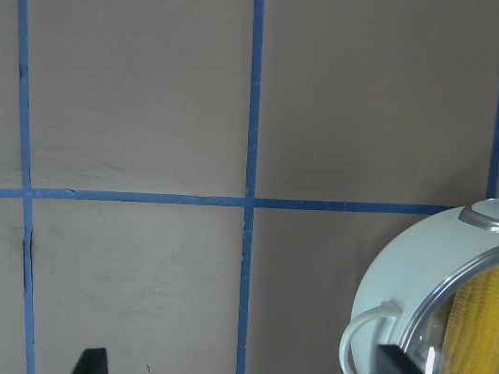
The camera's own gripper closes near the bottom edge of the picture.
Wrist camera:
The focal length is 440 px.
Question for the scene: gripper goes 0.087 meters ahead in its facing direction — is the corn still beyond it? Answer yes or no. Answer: Yes.
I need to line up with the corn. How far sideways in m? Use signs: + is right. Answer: +0.214
